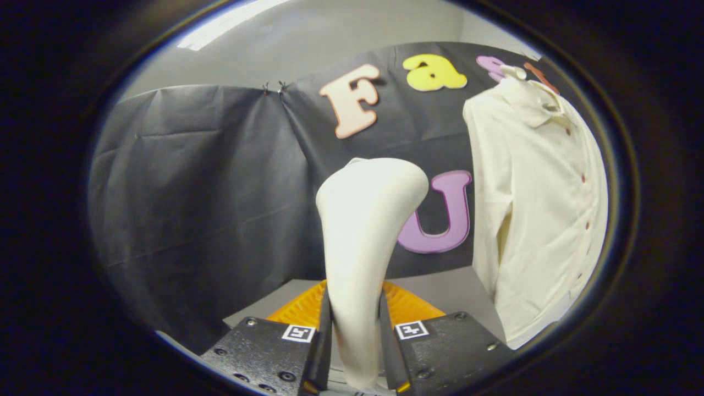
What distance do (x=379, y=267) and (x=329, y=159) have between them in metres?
0.561

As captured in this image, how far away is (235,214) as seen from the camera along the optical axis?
1.654 ft

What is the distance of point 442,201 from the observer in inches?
19.66

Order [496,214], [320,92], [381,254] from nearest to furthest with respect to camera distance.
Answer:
[381,254] → [496,214] → [320,92]

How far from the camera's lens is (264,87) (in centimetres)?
61.9

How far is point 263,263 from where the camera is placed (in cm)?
52.4

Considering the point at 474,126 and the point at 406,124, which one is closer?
the point at 474,126

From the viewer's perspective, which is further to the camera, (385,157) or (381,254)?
(385,157)

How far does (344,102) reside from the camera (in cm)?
55.3

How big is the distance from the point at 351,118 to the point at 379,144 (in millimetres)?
151

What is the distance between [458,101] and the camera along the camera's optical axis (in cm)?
41.0

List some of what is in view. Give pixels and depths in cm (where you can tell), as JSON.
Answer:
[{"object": "cream buttoned shirt", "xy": [536, 203]}, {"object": "cream garment steamer", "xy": [360, 236], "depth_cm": 11.2}]

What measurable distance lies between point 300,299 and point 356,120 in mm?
607

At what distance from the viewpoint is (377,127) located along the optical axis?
1.756 ft

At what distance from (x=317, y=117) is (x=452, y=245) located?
0.705 metres

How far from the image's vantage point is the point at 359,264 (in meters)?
0.108

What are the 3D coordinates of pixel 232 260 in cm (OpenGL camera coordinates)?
(-40.0, -20.7, -46.6)

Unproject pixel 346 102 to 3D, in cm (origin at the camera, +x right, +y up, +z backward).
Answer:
(-3.1, 42.7, -55.1)
